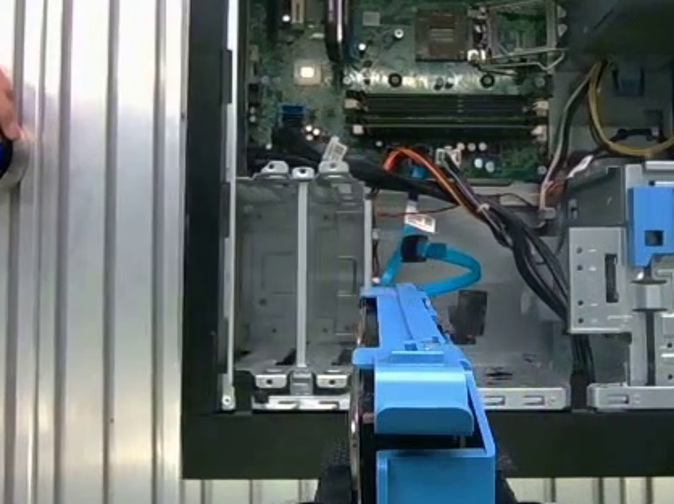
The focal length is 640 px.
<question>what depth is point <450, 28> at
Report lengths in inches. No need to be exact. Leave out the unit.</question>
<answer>20</answer>
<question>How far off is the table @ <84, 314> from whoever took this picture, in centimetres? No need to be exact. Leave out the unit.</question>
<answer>54</answer>
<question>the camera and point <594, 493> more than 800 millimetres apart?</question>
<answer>No.</answer>
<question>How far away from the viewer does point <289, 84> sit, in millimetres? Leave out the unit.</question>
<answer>513</answer>
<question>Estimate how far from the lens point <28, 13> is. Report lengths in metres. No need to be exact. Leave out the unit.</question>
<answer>0.55</answer>
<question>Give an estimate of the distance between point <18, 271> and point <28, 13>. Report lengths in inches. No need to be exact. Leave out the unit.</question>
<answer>9</answer>
